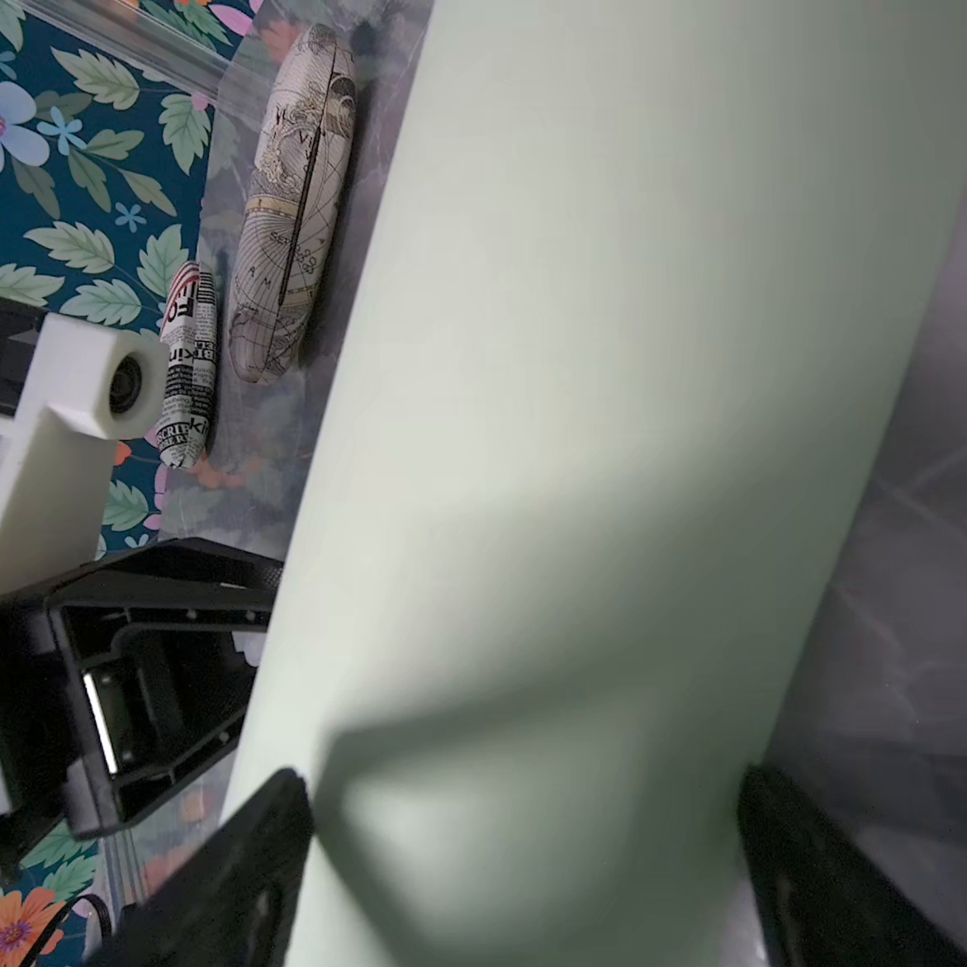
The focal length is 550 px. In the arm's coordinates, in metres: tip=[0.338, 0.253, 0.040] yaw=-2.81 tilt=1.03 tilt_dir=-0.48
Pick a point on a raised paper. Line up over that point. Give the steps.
Raised paper: at (594, 429)
Going straight down, the gripper lands at: (514, 799)
Gap right in the image ≈ 0.029 m
Gap up in the image ≈ 0.053 m
Image right, in the arm's axes = (cos(yaw), sin(yaw)) = (cos(-2.81), sin(-2.81)) = (-0.946, -0.326)
Image up, in the arm's axes = (-sin(yaw), cos(yaw)) = (0.326, -0.946)
Move = gap right · image right + gap up · image up = 0.029 · (-0.946, -0.326) + 0.053 · (0.326, -0.946) = (-0.010, -0.060) m
Target = tip + move = (0.338, 0.253) + (-0.010, -0.060) = (0.328, 0.193) m
Length of the move = √((-0.010)² + (-0.060)²) = 0.061 m
Lined up before the move (within 0.02 m)? 0.061 ≥ 0.02, so no
